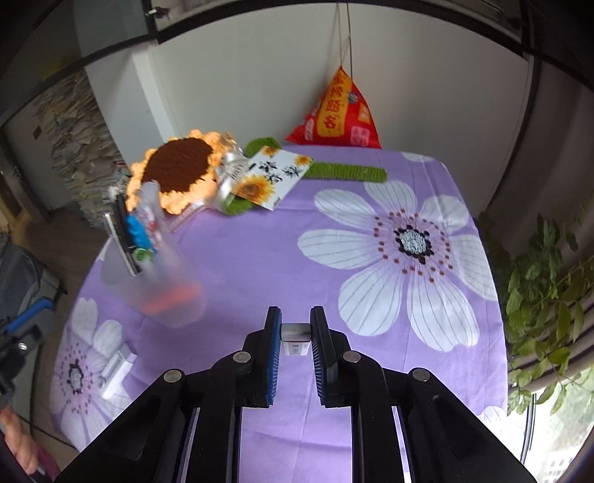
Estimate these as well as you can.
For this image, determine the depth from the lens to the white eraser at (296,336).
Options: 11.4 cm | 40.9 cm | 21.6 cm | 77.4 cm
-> 11.4 cm
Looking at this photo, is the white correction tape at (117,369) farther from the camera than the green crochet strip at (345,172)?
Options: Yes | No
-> No
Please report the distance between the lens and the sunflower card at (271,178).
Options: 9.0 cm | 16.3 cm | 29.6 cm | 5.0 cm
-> 29.6 cm
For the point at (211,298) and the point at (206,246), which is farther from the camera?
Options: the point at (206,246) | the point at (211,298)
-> the point at (206,246)
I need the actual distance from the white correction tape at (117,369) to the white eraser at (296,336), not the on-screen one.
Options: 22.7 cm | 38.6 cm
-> 22.7 cm
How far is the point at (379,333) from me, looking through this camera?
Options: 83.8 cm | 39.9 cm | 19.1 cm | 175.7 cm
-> 19.1 cm
